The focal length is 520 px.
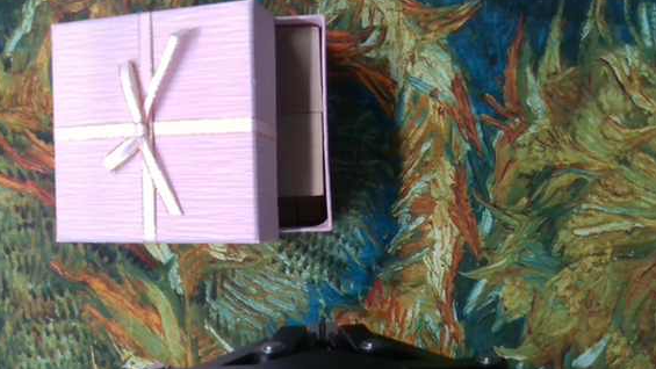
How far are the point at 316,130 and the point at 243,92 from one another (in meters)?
0.061

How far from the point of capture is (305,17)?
35.7cm

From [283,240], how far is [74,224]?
0.502ft

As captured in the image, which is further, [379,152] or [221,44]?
[379,152]

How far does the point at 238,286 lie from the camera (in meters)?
0.428

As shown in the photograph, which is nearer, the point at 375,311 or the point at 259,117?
the point at 259,117

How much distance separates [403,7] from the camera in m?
0.427

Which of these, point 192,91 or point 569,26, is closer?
point 192,91

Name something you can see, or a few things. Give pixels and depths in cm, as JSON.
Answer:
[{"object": "casing", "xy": [161, 122], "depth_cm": 34.0}, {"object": "gift box", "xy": [303, 122], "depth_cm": 36.2}]

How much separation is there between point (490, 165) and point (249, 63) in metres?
0.217

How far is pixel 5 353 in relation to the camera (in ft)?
1.415

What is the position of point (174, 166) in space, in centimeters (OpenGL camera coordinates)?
(-9.9, 1.2, -33.9)

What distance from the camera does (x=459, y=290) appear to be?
1.400 ft

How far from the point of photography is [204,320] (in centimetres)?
42.8

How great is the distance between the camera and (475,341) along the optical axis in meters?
0.427

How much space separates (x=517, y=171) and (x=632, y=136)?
0.097 meters

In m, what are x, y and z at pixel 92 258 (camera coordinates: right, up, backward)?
(-0.191, -0.060, -0.428)

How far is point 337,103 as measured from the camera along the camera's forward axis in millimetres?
426
